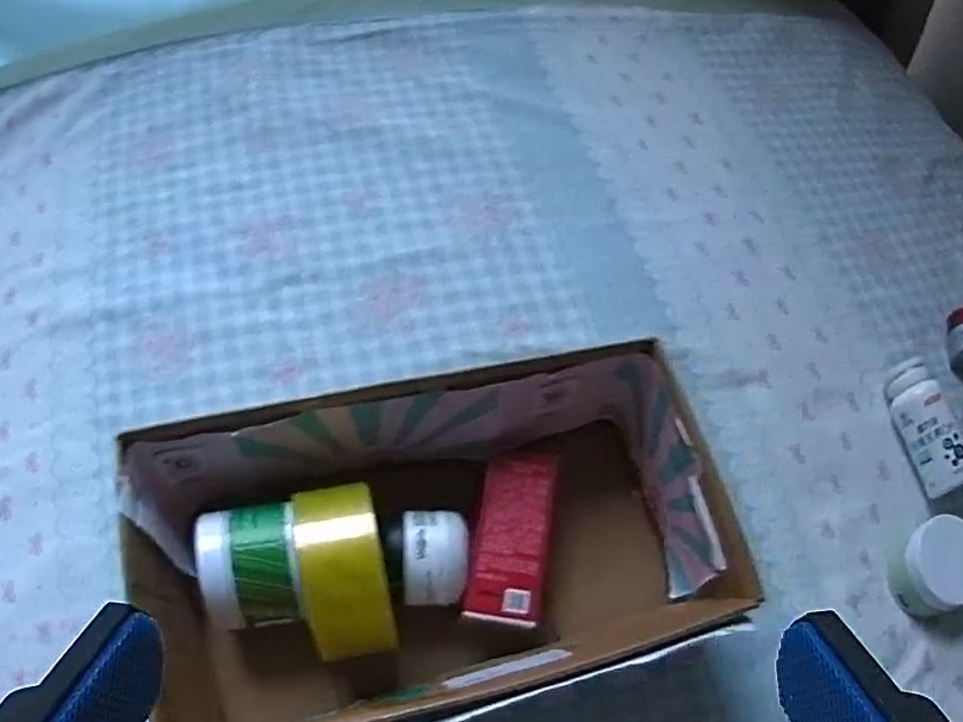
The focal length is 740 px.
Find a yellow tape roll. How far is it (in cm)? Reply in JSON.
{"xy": [337, 533], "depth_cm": 34.7}
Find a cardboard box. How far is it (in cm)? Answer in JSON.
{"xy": [648, 571], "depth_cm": 43.5}
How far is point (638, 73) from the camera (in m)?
0.636
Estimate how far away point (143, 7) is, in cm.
79.4
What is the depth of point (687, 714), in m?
0.401
